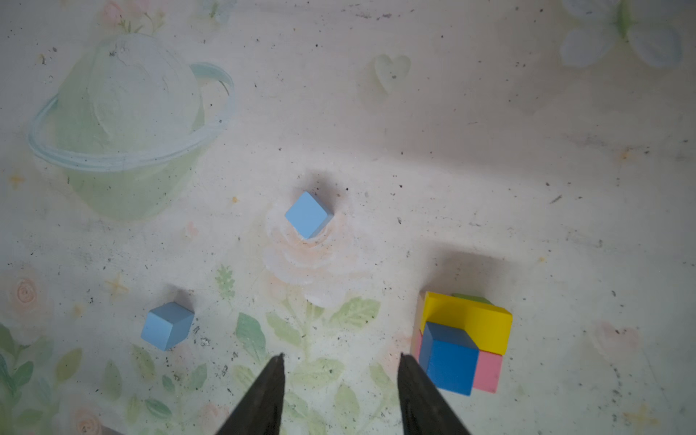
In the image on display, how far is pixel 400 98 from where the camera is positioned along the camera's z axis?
0.751 ft

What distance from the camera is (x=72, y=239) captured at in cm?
29.3

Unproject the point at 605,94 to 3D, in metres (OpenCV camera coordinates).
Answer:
(0.220, -0.106, 0.204)

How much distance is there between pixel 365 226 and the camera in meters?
0.238

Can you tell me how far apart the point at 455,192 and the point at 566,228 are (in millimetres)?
96

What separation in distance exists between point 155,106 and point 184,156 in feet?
0.208

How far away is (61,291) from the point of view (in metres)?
0.299

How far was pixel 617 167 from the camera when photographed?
0.670 feet

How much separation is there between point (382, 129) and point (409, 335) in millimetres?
186

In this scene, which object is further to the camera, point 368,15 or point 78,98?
point 78,98

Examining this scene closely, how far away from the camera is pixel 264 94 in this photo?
249 millimetres

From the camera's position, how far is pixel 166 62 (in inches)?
10.44

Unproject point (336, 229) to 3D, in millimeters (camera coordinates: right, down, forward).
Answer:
(-5, 0, 243)

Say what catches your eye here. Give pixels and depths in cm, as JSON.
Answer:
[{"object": "dark blue cube", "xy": [448, 358], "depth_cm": 15.7}]

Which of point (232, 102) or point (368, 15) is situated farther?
point (232, 102)

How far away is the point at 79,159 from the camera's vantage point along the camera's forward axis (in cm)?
28.7

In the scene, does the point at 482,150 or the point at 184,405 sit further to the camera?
the point at 184,405

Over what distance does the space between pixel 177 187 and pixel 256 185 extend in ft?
0.307
